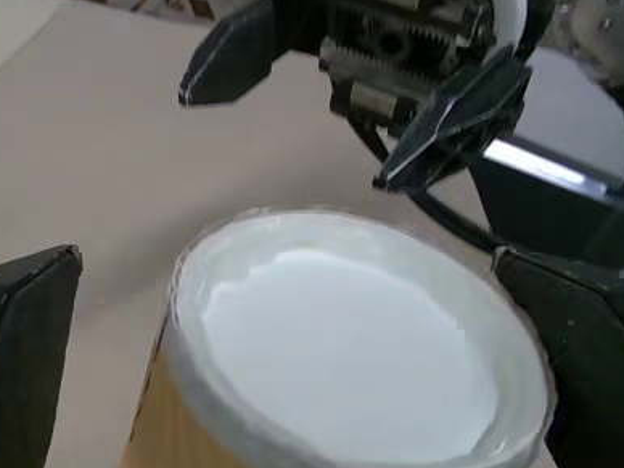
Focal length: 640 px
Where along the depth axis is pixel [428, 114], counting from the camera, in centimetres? Roughly 16.5 cm.
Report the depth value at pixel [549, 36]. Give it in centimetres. I'd estimate 30.9 cm.
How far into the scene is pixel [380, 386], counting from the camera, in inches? The camera is 3.3 in from pixel [380, 386].
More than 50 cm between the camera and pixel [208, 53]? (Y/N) N
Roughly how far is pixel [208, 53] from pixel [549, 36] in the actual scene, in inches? Roughly 7.5 in.
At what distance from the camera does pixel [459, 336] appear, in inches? Its depth is about 3.6 in.
